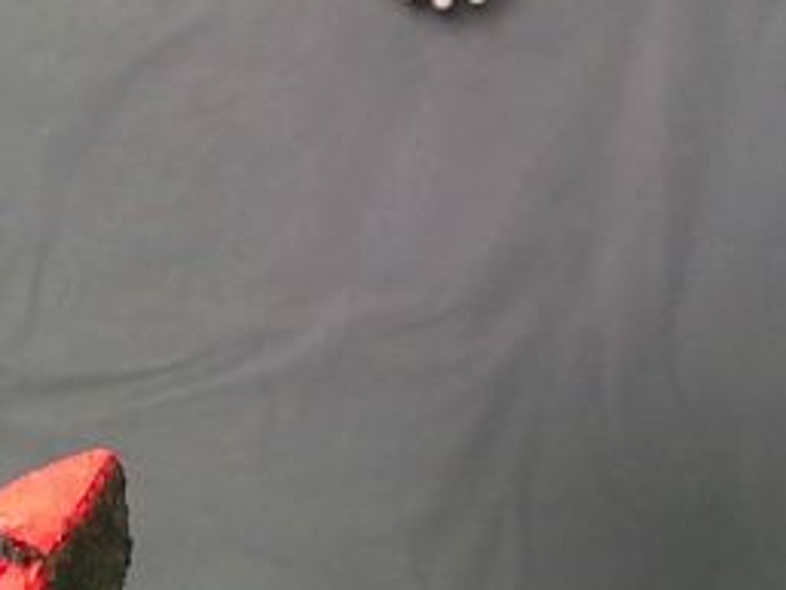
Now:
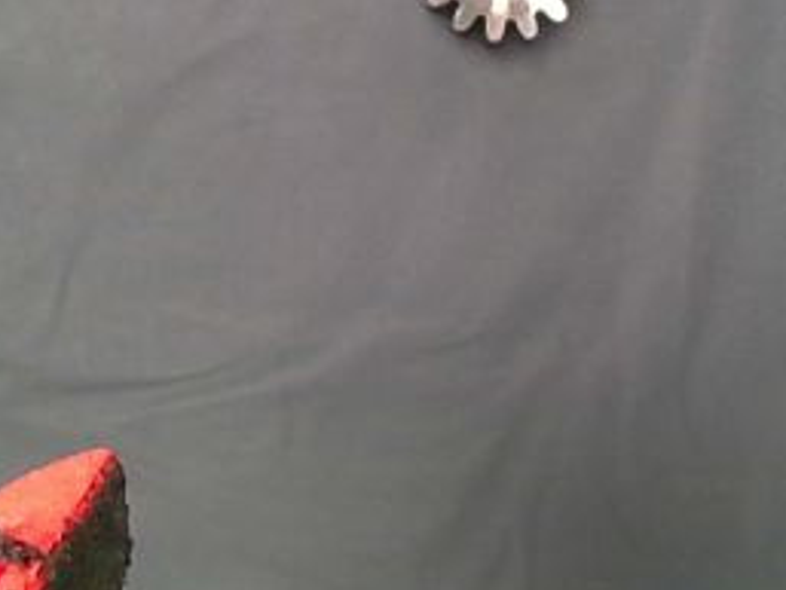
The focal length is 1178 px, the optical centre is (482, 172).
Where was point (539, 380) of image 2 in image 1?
[520, 350]
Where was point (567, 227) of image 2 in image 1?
[537, 194]
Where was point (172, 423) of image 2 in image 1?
[154, 416]
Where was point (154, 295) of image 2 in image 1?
[126, 288]
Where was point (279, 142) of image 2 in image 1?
[240, 126]
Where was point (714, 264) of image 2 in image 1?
[689, 221]
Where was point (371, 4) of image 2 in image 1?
out of view
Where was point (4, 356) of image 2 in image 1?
out of view
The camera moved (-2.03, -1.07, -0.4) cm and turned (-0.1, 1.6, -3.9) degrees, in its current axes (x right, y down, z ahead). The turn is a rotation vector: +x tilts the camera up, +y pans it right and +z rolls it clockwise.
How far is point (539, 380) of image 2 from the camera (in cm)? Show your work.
In image 1: (520, 350)
Lens distortion: small
Corrected for the turn = (520, 350) rotated by (0.1, -1.6, 3.9) degrees = (475, 349)
Disparity in x = 475 − 539 = -64 px
Pixels from centre = 475 − 482 = -7 px
Depth = (focal length × move right − pixels from centre × move ahead) / disparity = (1178 × (-2.03) − (-7) × (-0.4)) / (-64) = (-2391.34 − 2.8) / (-64) = -2394.14 / (-64) = 37.4 cm
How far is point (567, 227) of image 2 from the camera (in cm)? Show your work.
In image 1: (537, 194)
Lens distortion: small
Corrected for the turn = (537, 194) rotated by (0.1, -1.6, 3.9) degrees = (503, 194)
Disparity in x = 503 − 567 = -64 px
Pixels from centre = 503 − 482 = 21 px
Depth = (focal length × move right − pixels from centre × move ahead) / disparity = (1178 × (-2.03) − 21 × (-0.4)) / (-64) = (-2391.34 − (-8.4)) / (-64) = -2382.94 / (-64) = 37.2 cm
